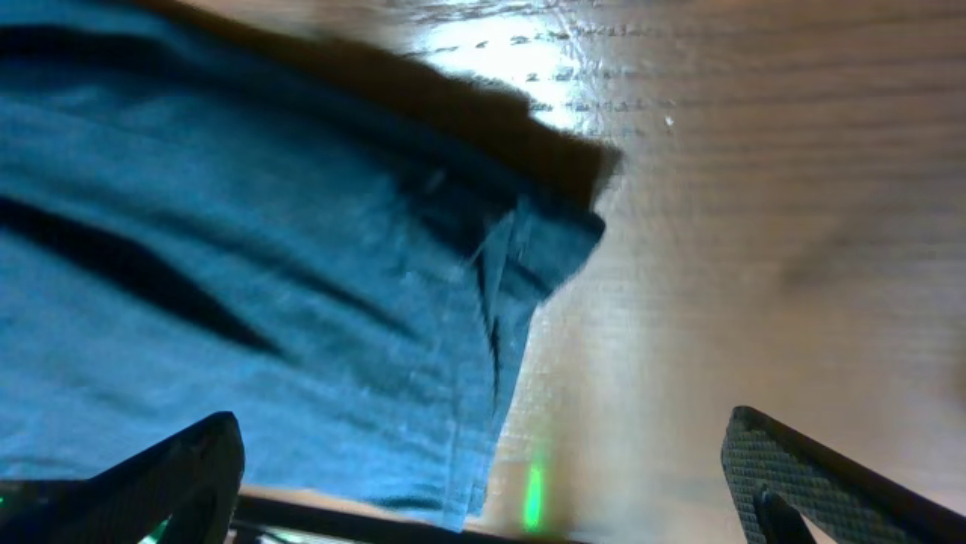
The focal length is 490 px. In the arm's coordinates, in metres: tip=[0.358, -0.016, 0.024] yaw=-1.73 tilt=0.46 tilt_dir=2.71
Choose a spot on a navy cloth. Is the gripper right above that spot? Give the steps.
Navy cloth: pixel (307, 315)
Going straight down, the gripper lands at: (497, 312)
Gap right in the image ≈ -0.052 m
Gap up in the image ≈ -0.015 m
Image right, in the arm's axes = (cos(yaw), sin(yaw)) = (cos(-1.73), sin(-1.73)) = (-0.159, -0.987)
Image up, in the arm's axes = (-sin(yaw), cos(yaw)) = (0.987, -0.159)
Move = gap right * image right + gap up * image up = -0.052 * (-0.159, -0.987) + (-0.015) * (0.987, -0.159) = (-0.007, 0.054) m
Target = tip + move = (0.358, -0.016) + (-0.007, 0.054) = (0.351, 0.038) m
Distance to move = sqrt((-0.007)^2 + 0.054^2) = 0.054 m
Lined up (within 0.02 m)? 0.054 >= 0.02, so no
